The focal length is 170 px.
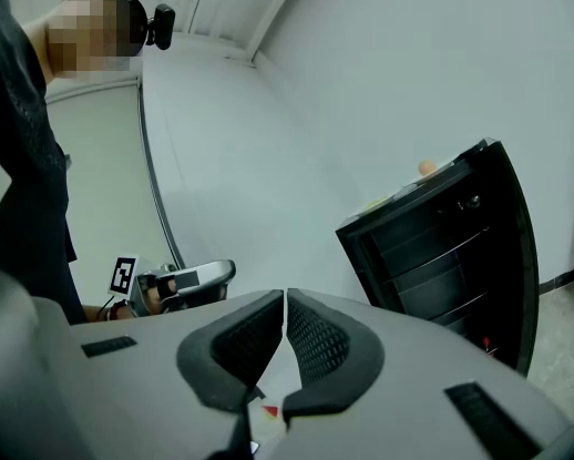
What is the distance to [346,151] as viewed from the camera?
3.103ft

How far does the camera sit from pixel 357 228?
0.355 metres

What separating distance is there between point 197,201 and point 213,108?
608mm

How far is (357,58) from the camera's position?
2.092 feet

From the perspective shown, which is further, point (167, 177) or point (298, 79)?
point (298, 79)

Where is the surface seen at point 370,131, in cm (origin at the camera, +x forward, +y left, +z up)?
(80.0, -48.7, 56.0)

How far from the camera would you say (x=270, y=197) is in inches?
30.98

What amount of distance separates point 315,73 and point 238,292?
1363 mm

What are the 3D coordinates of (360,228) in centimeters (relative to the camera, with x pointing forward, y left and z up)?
(35.2, -16.3, 0.0)

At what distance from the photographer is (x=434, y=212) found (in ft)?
1.489

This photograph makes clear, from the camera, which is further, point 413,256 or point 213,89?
point 213,89

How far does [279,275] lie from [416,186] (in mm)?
573

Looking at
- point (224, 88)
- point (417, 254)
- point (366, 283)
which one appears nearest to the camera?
point (366, 283)

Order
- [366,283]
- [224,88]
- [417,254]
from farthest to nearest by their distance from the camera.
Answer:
[224,88]
[417,254]
[366,283]

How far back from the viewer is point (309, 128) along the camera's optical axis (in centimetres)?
104.5

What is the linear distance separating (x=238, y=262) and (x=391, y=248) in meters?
0.577

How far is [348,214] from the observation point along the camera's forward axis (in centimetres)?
107.4

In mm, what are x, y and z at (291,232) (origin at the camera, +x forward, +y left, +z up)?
(793, -24, -11)

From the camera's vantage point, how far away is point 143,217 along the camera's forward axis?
2.134ft

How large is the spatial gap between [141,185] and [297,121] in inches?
43.24

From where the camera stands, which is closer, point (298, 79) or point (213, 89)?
point (213, 89)

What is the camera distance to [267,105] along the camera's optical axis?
1015mm

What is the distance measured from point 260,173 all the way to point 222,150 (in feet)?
0.734
